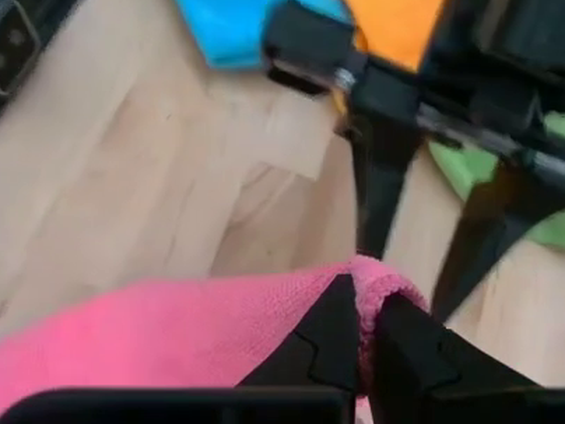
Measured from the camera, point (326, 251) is 299 mm away.
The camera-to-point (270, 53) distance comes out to 173 mm.
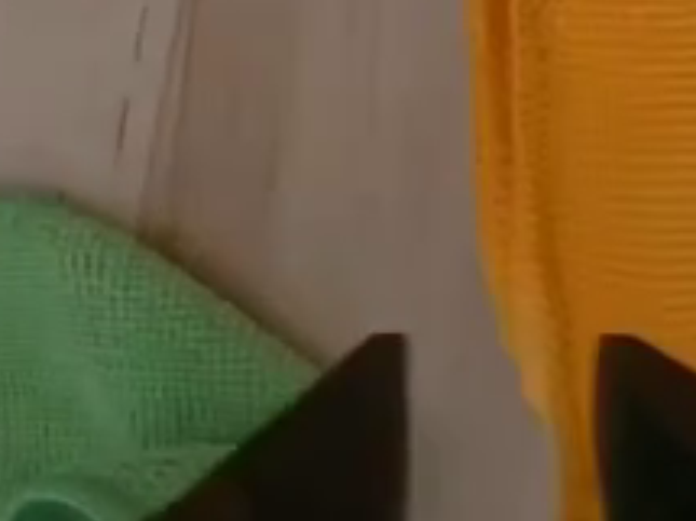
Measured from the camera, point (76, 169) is 180 mm away.
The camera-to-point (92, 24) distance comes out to 176 mm.
